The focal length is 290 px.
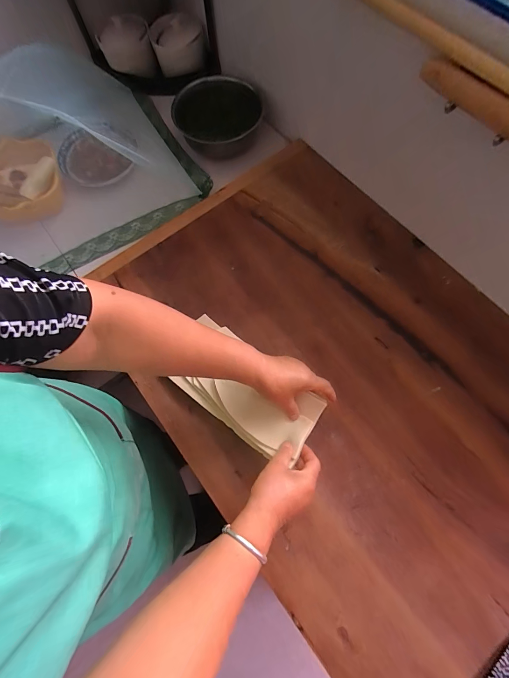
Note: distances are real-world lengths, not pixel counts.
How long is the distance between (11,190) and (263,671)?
1564 millimetres

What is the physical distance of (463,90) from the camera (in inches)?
14.16

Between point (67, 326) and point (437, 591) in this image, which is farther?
point (437, 591)

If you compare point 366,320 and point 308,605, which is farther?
point 366,320

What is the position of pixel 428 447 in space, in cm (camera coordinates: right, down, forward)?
(27.3, 17.1, 46.1)

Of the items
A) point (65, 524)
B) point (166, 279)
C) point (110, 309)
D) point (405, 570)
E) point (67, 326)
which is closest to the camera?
point (65, 524)

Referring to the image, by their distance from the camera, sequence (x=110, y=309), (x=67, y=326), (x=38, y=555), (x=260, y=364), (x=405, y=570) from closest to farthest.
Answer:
(x=38, y=555)
(x=67, y=326)
(x=110, y=309)
(x=260, y=364)
(x=405, y=570)

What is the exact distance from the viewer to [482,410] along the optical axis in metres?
0.475

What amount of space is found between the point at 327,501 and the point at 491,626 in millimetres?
255

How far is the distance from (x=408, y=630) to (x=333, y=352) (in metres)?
0.394

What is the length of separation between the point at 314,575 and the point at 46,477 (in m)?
0.397

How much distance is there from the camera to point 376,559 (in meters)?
0.418

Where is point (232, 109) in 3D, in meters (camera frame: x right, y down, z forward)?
(-0.055, -0.578, 0.741)

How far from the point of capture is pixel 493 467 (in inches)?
17.81

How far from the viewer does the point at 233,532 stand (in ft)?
1.052

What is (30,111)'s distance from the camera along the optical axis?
49.8 centimetres

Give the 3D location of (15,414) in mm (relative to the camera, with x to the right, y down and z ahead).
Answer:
(-160, 51, 197)

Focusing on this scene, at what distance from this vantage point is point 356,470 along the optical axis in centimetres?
45.6

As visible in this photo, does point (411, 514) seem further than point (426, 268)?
No

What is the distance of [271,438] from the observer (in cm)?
43.9

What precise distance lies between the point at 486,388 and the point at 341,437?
0.840 ft

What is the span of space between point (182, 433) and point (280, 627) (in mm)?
1045

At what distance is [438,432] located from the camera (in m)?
0.467
